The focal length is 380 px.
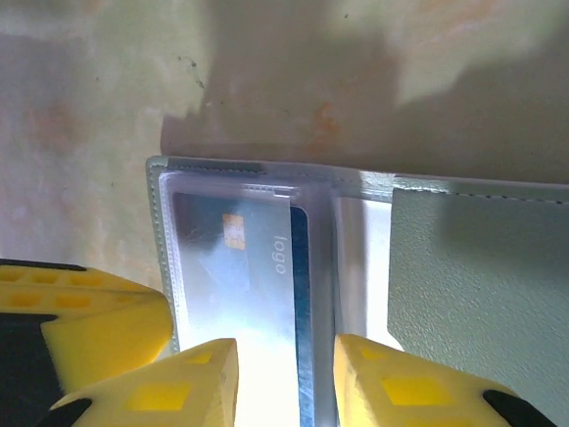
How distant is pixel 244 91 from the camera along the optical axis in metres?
0.119

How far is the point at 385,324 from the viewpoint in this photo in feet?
0.334

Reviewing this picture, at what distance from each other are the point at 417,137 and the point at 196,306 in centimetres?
9.6

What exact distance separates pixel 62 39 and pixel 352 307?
0.177 m

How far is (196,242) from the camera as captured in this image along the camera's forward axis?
0.130m

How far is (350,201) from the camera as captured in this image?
0.325 ft

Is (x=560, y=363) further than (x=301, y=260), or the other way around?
(x=301, y=260)

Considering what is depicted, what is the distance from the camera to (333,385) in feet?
0.390

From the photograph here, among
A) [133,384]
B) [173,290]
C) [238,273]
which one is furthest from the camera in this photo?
[173,290]

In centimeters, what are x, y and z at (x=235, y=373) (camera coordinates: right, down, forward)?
(-1.1, 3.7, 8.9)

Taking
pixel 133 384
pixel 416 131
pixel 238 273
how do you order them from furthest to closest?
pixel 238 273
pixel 416 131
pixel 133 384

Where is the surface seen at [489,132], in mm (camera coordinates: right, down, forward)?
(45, -18, 83)

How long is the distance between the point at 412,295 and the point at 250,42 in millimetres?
85

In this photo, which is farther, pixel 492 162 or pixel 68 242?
pixel 68 242

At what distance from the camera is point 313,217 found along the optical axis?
10.2 cm

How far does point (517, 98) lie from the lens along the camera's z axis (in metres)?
0.078

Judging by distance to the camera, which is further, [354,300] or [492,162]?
[354,300]

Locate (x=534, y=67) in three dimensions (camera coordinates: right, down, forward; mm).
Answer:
(50, -29, 75)

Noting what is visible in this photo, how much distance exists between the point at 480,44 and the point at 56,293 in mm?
130

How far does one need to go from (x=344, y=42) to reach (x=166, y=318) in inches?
3.90

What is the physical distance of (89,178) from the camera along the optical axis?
0.625 feet

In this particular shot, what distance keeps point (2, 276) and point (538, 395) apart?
152 millimetres

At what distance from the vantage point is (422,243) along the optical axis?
0.090m
